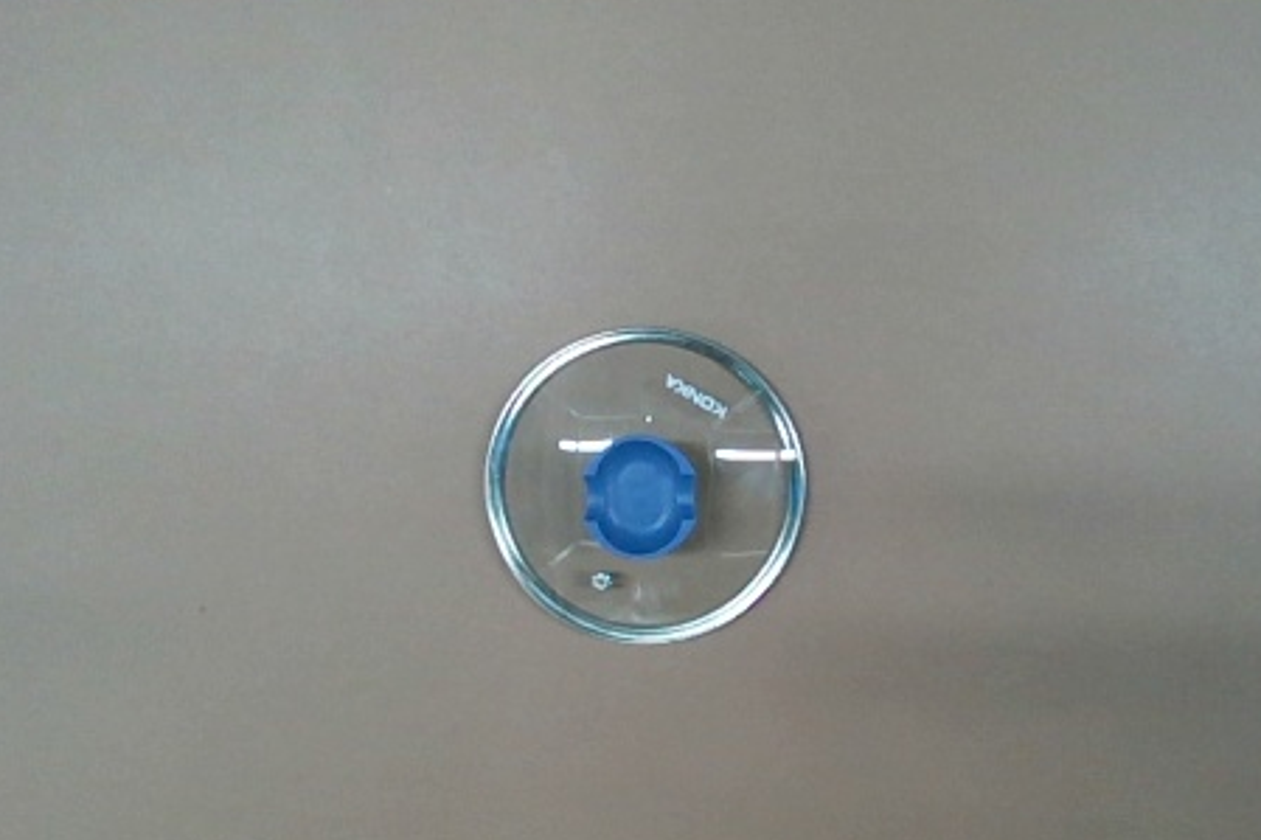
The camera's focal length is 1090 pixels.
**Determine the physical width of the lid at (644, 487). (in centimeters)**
17.2 centimetres

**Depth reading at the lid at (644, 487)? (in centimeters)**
53.6 centimetres

